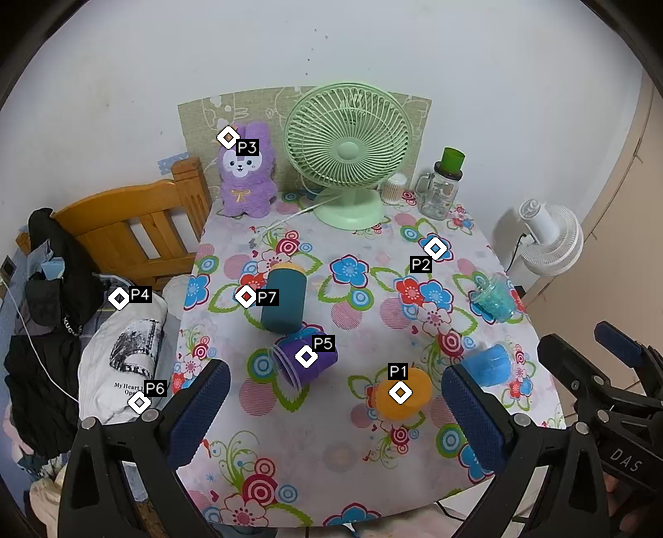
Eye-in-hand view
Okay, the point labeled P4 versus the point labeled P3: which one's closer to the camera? The point labeled P3 sits closer.
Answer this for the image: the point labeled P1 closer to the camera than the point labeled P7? Yes.
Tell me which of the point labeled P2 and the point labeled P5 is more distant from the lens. My answer is the point labeled P2.
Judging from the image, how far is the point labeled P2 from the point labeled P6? That's roughly 28.7 inches.
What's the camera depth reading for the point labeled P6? Around 14.5 inches.
